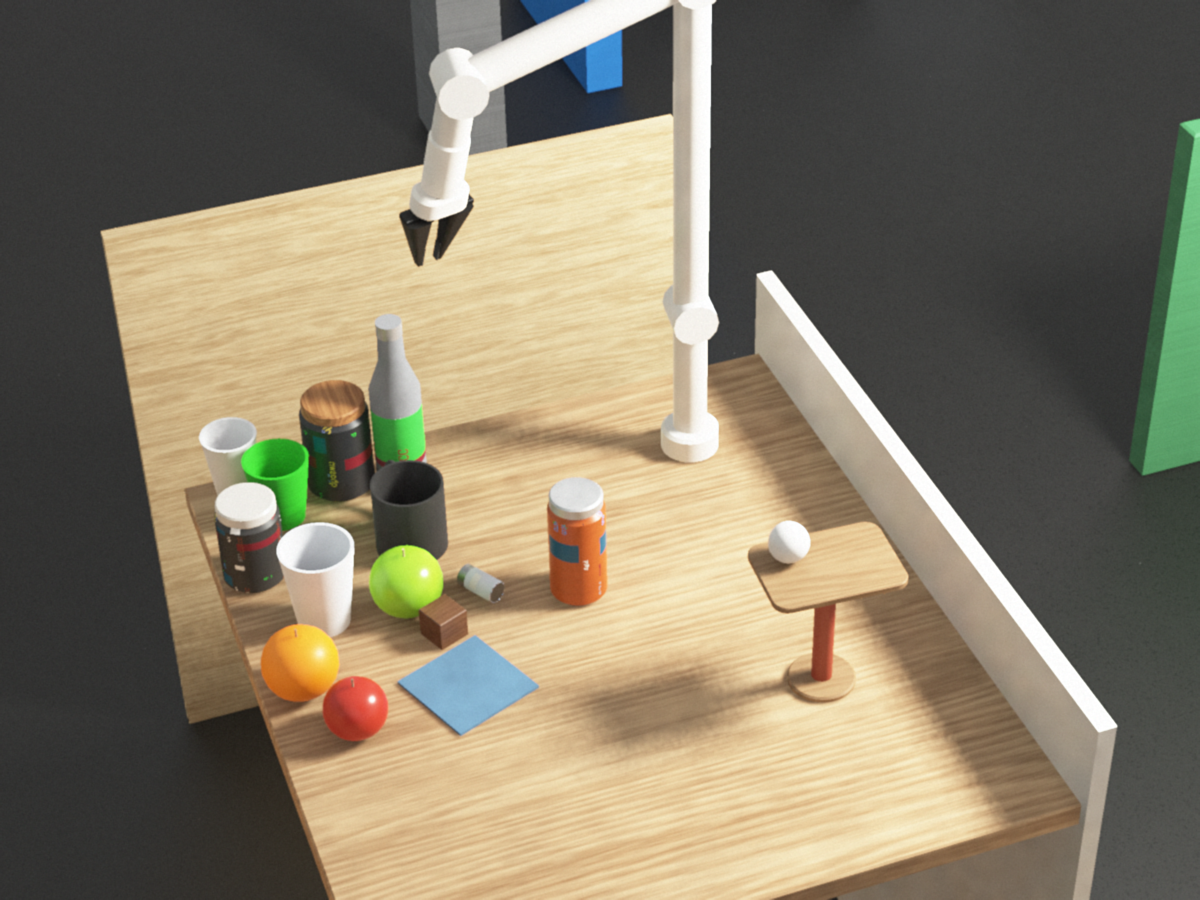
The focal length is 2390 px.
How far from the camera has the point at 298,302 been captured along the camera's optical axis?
3.150 m

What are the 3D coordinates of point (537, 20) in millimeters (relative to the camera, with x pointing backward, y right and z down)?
(-5166, -135, -928)

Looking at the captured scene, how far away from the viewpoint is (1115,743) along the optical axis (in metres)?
3.451

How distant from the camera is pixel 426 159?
2.517 meters

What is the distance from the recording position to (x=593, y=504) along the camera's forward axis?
2.580m

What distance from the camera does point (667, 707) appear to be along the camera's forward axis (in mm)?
2534

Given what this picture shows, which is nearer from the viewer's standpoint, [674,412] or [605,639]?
[605,639]

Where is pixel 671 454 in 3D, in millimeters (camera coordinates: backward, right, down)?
(-2856, 85, 5)

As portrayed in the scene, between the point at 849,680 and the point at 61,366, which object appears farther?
the point at 61,366

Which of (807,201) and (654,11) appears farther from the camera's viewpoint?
(807,201)

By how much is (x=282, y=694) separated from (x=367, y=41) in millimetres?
2853

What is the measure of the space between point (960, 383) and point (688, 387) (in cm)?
143.2

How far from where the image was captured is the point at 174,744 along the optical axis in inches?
137.28

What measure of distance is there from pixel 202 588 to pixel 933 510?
1213mm

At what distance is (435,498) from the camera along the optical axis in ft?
8.780

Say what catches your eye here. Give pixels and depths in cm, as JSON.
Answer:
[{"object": "jar", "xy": [337, 440], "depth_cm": 275.0}, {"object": "cup", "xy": [227, 450], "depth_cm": 282.8}]

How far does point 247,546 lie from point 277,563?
0.168ft

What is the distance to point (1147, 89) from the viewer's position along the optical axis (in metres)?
4.909
